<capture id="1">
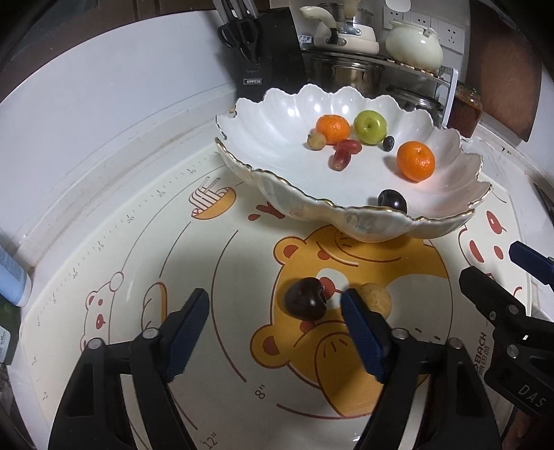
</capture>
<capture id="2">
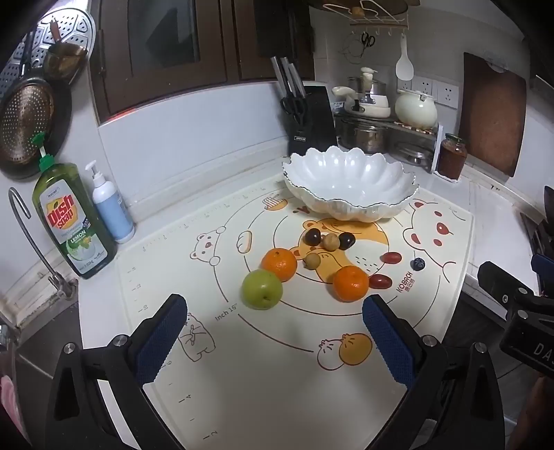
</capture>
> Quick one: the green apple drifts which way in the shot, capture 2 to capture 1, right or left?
right
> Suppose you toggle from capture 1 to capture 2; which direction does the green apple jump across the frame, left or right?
left
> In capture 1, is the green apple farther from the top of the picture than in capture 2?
no
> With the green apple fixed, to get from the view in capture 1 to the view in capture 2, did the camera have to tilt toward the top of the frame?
yes
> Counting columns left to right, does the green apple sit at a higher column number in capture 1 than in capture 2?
yes
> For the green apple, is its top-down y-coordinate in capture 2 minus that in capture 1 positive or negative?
positive
